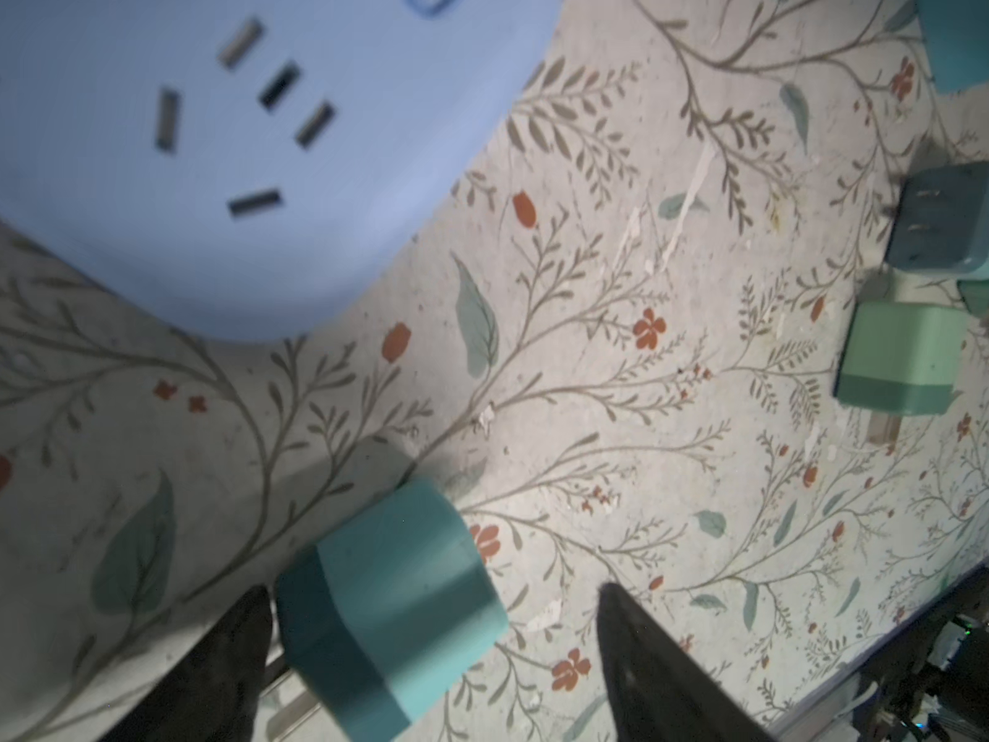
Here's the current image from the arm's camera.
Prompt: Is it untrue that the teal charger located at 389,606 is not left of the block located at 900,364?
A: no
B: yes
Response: B

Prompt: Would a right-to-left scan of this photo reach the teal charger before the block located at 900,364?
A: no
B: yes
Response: A

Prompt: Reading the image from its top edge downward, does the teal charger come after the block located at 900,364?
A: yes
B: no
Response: A

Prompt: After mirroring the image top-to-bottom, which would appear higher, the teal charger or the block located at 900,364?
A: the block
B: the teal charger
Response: B

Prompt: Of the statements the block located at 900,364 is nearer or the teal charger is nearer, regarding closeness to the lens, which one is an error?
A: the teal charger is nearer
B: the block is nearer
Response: B

